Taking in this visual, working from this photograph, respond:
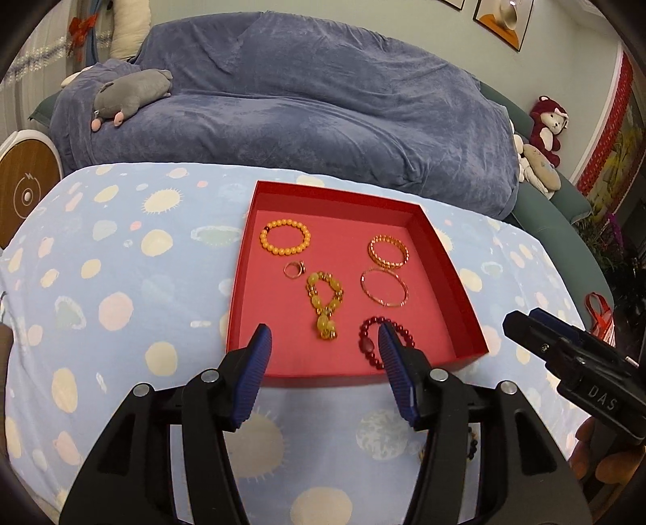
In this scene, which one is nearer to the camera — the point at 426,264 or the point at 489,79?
the point at 426,264

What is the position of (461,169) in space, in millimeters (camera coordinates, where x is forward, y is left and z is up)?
(890, -589, 399)

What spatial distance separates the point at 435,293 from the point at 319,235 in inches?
6.80

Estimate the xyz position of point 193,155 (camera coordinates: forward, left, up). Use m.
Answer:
(0.714, 0.446, 0.367)

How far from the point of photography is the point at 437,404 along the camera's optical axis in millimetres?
64

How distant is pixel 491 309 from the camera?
1.013ft

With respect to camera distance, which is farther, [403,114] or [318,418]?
[403,114]

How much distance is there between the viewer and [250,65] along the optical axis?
2.889ft

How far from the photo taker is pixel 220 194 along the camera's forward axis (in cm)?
35.0

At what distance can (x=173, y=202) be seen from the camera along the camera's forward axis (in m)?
0.32

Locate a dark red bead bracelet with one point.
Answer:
[370,343]

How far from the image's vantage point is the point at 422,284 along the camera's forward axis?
0.31 metres

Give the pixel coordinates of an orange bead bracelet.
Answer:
[286, 242]

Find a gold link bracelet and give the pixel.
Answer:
(388,251)

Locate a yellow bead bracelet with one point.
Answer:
[324, 305]

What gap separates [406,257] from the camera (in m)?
0.33

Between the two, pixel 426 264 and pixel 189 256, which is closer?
pixel 189 256

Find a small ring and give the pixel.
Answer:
[294,269]

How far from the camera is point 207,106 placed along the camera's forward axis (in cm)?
78.1

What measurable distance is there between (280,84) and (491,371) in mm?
1257

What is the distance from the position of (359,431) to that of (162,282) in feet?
0.81

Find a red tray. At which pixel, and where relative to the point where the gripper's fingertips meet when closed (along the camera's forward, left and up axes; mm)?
(456,283), offset (131, -157, 11)

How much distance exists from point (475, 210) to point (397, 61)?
35.30 inches
